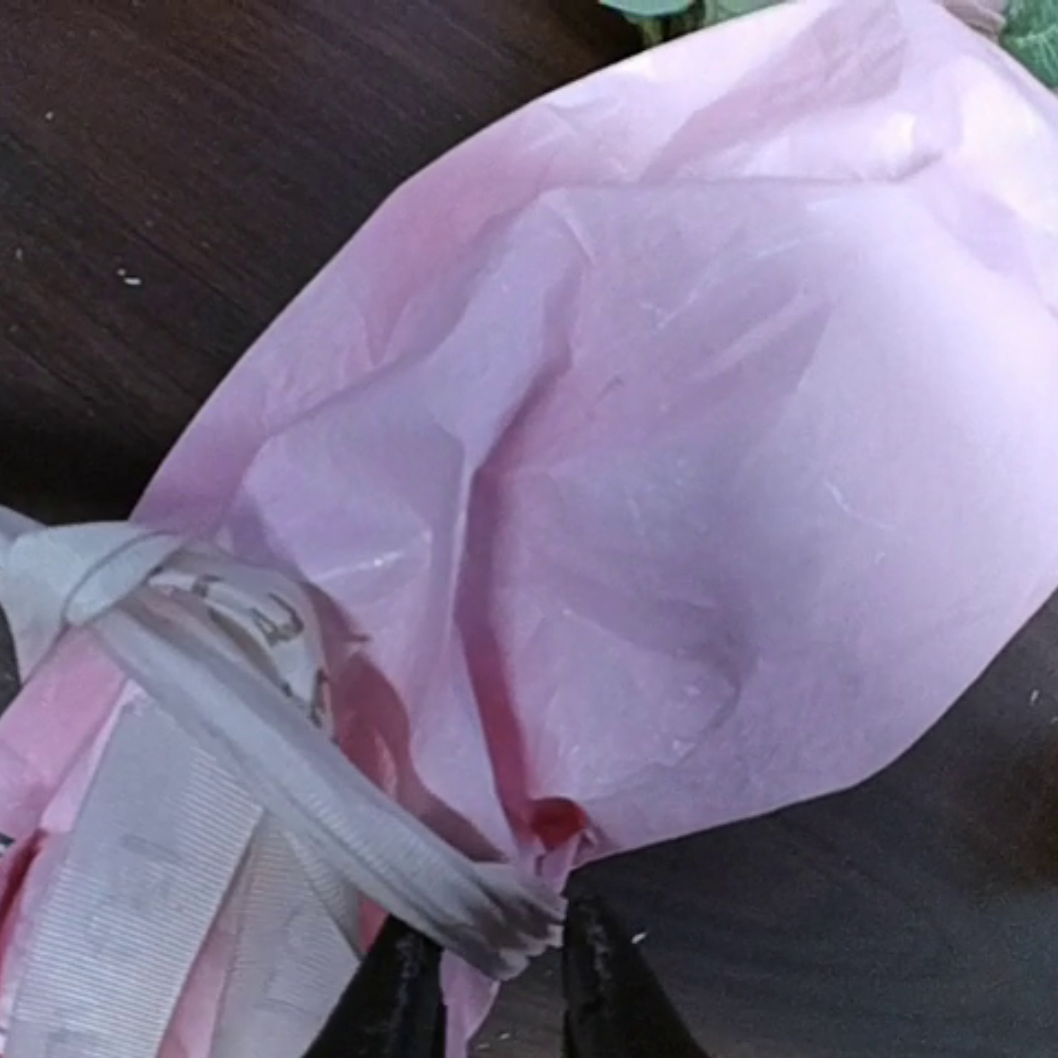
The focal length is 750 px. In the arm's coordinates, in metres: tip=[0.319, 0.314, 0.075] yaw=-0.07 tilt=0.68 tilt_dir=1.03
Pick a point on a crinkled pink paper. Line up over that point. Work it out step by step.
Crinkled pink paper: pixel (697, 419)
Where the gripper would land: (503, 924)
Gap right in the image: about 0.019 m
Gap up in the image: about 0.066 m
Image right, in the arm's axes = (cos(yaw), sin(yaw)) = (cos(-0.07), sin(-0.07)) = (0.998, -0.070)
Image up, in the arm's axes = (-sin(yaw), cos(yaw)) = (0.070, 0.998)
Move = gap right * image right + gap up * image up = 0.019 * (0.998, -0.070) + 0.066 * (0.070, 0.998) = (0.024, 0.065) m
Target = tip + move = (0.319, 0.314) + (0.024, 0.065) = (0.343, 0.379) m
Length of the move = sqrt(0.024^2 + 0.065^2) = 0.069 m
Lined up to begin with (within 0.02 m)? 0.069 >= 0.02, so no
